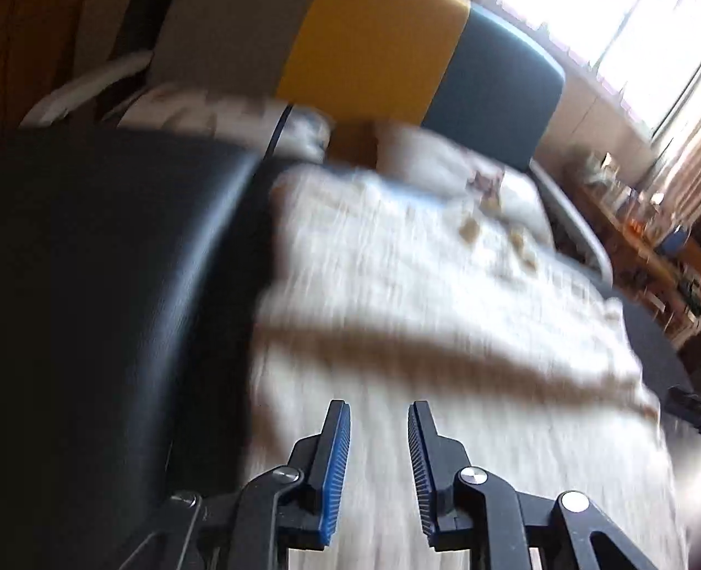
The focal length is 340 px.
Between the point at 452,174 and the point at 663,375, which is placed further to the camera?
the point at 452,174

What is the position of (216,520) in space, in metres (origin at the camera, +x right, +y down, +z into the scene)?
(-0.033, 0.054, 0.062)

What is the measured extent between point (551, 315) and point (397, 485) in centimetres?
23.4

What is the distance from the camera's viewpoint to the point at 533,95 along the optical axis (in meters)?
0.78

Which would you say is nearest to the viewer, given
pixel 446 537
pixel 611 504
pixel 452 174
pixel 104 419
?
pixel 446 537

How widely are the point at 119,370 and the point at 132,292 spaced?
0.06 metres

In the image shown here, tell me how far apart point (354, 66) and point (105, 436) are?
875 millimetres

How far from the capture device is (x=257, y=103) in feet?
2.12

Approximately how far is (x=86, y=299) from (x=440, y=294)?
0.25m

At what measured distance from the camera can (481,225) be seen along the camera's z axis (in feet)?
1.19

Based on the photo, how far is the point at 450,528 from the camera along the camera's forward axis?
0.06 m

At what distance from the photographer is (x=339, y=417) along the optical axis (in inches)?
4.22

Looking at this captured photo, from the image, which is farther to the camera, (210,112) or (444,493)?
(210,112)

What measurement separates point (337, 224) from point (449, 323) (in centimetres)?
10.9

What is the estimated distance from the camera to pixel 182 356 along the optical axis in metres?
0.18

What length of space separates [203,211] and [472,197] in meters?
0.61

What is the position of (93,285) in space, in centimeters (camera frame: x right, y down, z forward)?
(-17.1, -0.5, 18.1)

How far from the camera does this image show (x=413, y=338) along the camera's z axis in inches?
8.00

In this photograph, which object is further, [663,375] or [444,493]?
[663,375]

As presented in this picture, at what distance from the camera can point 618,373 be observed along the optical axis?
268mm

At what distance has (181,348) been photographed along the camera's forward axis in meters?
0.18

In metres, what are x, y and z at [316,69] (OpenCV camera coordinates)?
(-0.092, -0.539, 0.728)

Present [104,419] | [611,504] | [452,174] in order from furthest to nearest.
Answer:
[452,174] → [611,504] → [104,419]
